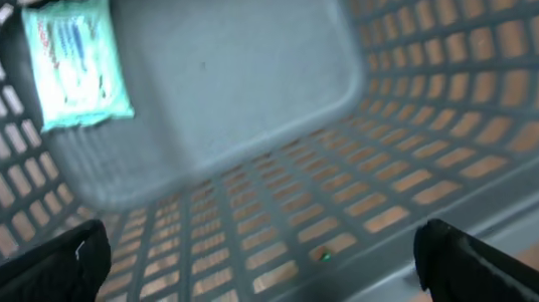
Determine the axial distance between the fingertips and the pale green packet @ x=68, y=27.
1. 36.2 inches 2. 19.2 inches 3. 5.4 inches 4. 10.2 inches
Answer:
4.
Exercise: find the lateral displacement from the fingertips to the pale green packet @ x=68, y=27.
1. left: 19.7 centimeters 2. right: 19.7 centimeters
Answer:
1.
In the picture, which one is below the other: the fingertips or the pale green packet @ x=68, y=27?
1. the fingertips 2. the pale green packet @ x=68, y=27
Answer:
1.
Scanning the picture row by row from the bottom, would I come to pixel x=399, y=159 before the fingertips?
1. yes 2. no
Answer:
2.
